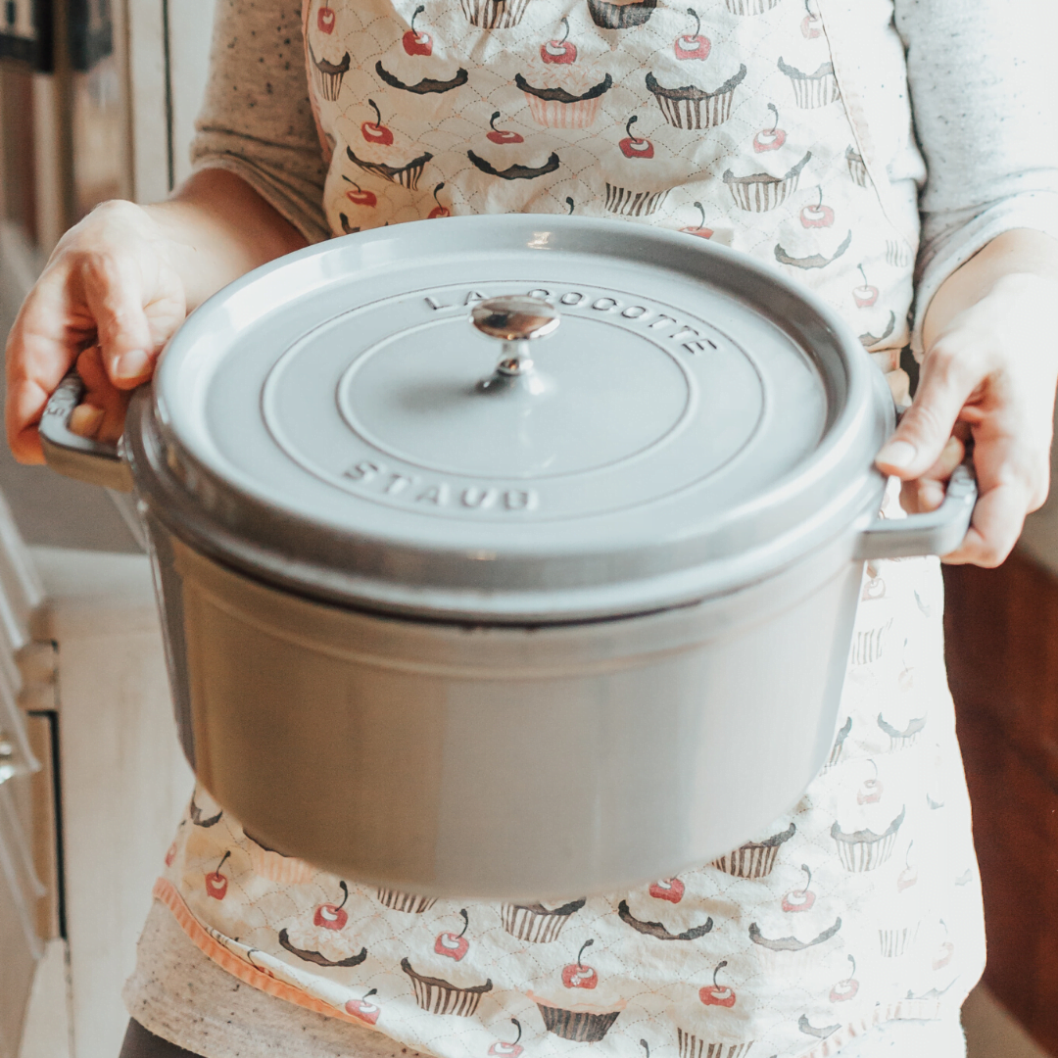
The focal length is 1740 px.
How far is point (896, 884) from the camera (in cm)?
90.8
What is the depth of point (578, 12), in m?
0.821
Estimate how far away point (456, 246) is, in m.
0.758
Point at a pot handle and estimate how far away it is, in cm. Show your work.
Location: (79, 447)
Opposite edges: (50, 398), (116, 491)
Apparent size = √((116 - 50)² + (491 - 398)²) = 114 px
True size ≈ 4.5 cm
Depth = focal length × true size / apparent size = 1740 × 4.5 / 114 = 68.7 cm
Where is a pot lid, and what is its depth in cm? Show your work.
Location: (510, 421)
Opposite edges: (129, 432), (886, 415)
Apparent size = √((886 - 129)² + (432 - 415)²) = 757 px
True size ≈ 28.0 cm
Depth = focal length × true size / apparent size = 1740 × 28.0 / 757 = 64.4 cm
